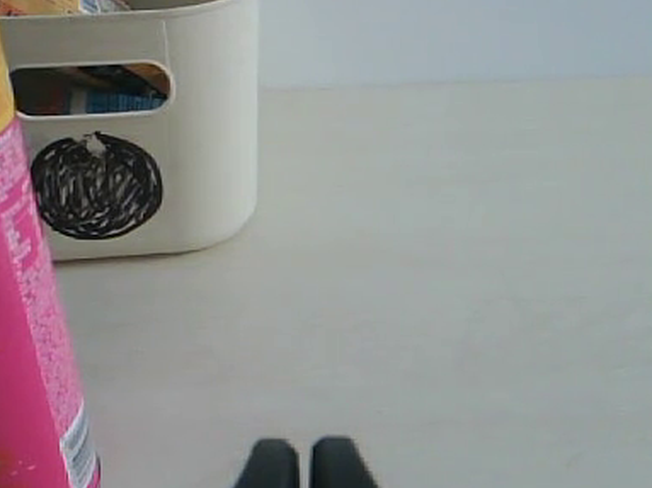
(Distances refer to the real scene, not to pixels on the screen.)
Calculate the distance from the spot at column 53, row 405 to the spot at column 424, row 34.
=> around 45.9 centimeters
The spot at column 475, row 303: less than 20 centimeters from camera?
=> nope
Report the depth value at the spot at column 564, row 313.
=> around 41.1 centimeters
